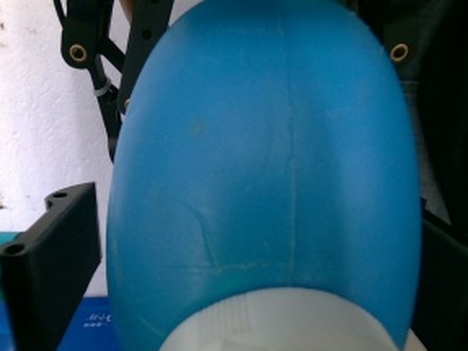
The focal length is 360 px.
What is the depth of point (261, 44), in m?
0.064
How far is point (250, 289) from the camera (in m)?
0.060
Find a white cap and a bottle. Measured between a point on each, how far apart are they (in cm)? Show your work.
White cap: at (284, 343), depth ~ 4.8 cm
Bottle: at (268, 183), depth ~ 6.0 cm
Offset in the image plane ~ 2.2 cm
Depth offset = 6.0 - 4.8 = 1.2 cm
Distance = sqrt(offset in the image plane**2 + depth offset**2) = sqrt(2.2**2 + 1.2**2) = 2.5 cm
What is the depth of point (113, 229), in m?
0.070
